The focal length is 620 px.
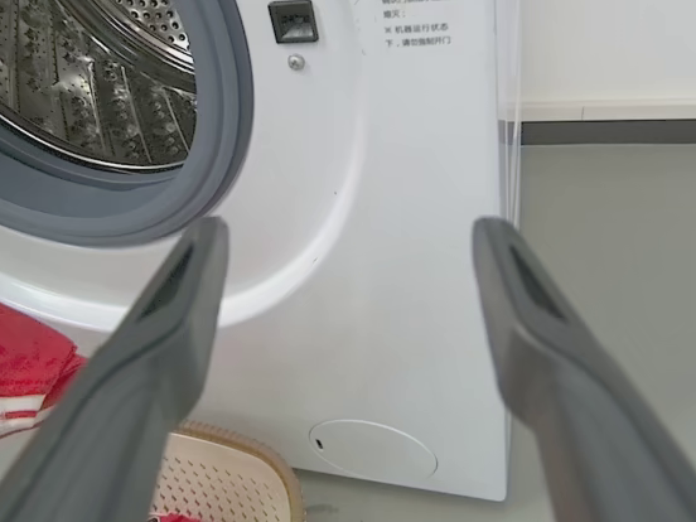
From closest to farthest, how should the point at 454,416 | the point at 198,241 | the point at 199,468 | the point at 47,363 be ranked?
the point at 198,241 → the point at 47,363 → the point at 454,416 → the point at 199,468

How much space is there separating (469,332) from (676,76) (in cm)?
65.2

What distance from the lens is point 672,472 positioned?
0.224ft

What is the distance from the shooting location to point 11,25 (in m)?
0.667

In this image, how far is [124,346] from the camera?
0.084 metres

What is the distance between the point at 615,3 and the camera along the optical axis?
0.795 metres

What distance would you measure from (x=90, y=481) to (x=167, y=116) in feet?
2.329

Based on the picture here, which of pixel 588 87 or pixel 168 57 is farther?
pixel 588 87

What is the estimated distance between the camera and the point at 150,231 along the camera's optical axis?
0.438 metres

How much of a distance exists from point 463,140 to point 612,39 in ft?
2.160

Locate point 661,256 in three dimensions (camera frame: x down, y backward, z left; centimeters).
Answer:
(-0.7, -77.8, -39.1)

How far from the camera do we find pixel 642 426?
0.073 meters

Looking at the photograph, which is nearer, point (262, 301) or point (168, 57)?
point (262, 301)

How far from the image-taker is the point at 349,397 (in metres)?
0.501

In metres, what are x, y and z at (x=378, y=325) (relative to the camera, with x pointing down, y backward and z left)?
(0.043, -0.426, -0.020)

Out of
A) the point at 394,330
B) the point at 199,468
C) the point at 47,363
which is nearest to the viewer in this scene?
the point at 47,363

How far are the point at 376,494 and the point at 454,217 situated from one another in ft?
1.235

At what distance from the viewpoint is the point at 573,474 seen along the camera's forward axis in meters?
0.073

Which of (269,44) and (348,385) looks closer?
(269,44)

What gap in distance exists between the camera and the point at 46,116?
661 mm

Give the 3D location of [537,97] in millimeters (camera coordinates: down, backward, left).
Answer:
(-250, -923, -287)

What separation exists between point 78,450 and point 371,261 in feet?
1.041

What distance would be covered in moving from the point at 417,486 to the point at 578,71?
0.623m
